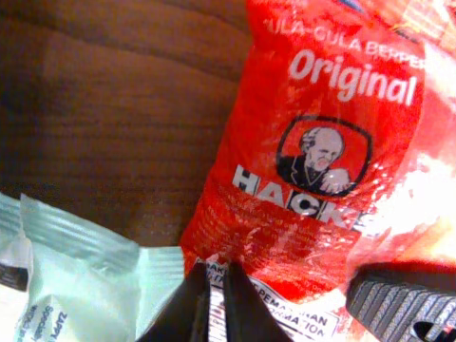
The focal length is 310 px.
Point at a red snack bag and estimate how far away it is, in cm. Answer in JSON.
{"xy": [346, 152], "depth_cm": 6.6}
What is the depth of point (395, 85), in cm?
6.3
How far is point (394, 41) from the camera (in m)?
0.07
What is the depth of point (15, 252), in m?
0.07
